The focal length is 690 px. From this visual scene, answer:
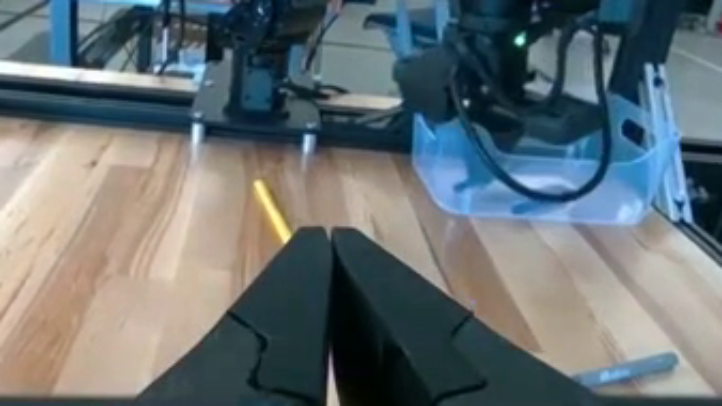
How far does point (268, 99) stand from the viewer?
2.157 feet

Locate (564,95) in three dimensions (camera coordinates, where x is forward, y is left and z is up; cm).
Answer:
(54.1, -15.3, 8.3)

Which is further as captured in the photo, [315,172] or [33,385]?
[315,172]

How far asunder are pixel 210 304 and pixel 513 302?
0.197 m

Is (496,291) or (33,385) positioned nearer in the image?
(33,385)

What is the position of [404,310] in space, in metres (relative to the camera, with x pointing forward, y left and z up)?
(0.079, -0.005, -0.012)

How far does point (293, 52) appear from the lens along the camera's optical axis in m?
0.664

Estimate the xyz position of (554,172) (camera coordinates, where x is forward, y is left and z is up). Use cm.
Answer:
(58.8, -15.6, 2.7)

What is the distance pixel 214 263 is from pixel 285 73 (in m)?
0.262

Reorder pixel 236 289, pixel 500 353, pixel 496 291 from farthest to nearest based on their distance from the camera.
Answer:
pixel 496 291, pixel 236 289, pixel 500 353

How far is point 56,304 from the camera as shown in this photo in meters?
0.388

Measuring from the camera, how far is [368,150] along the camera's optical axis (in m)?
0.687

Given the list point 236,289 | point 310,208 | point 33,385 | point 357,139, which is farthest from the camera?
point 357,139

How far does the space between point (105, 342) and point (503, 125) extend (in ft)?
1.128

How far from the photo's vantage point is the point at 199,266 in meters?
0.451

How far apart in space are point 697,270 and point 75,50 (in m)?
1.519

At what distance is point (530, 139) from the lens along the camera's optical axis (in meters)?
0.579

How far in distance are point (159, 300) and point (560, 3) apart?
36.2 centimetres

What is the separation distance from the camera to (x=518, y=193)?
1.907ft

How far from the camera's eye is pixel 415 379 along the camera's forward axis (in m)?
0.067

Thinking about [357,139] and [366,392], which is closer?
[366,392]

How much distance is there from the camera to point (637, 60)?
67.2cm

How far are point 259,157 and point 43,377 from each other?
33.2 cm
